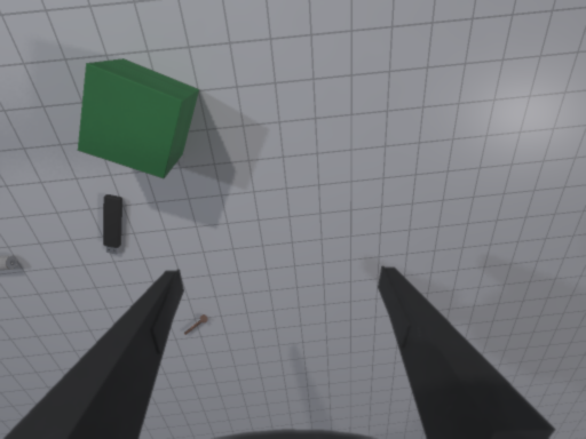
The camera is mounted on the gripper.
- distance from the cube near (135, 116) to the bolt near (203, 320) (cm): 18
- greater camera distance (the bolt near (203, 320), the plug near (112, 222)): bolt
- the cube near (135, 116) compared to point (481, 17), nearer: cube near (135, 116)
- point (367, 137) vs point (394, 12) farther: point (367, 137)
